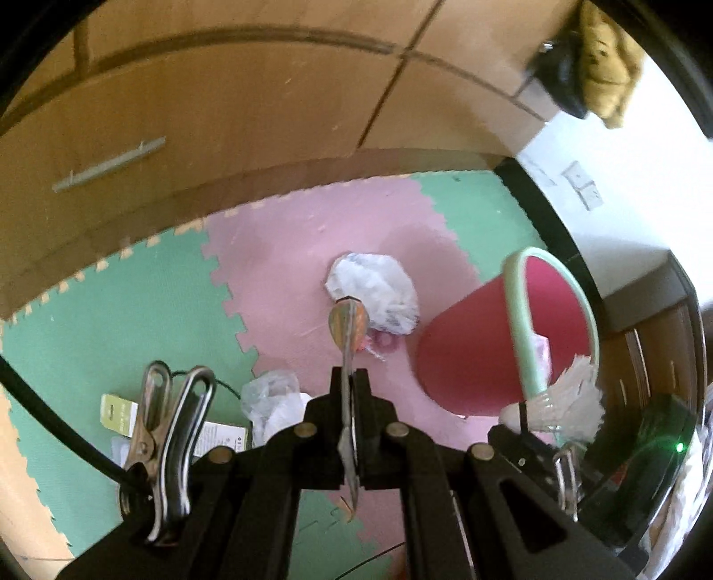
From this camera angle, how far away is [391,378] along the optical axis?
0.444 m

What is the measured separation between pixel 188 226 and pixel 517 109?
2.749ft

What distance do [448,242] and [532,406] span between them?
1.726ft

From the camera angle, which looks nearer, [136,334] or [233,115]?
[233,115]

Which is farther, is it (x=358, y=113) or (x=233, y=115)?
(x=358, y=113)

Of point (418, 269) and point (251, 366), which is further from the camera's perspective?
point (418, 269)

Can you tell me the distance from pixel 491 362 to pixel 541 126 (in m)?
0.930

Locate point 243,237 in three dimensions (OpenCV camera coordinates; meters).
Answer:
(-0.180, -0.117, 0.449)

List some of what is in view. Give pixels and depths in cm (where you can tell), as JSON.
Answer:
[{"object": "foam mat", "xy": [134, 312], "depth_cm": 33.8}, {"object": "flattened tube", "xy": [349, 331]}]

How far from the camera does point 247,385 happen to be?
0.343 metres

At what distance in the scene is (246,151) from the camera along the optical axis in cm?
31.8

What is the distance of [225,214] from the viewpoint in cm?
45.3

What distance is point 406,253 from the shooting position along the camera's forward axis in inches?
21.96

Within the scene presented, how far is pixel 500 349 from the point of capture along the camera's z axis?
274 mm

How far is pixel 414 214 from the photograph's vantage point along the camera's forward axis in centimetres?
61.6

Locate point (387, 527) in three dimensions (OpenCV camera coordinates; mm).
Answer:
(69, 375, 343)

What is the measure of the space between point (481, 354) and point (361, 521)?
0.321 metres

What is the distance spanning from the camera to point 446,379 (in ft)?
1.271
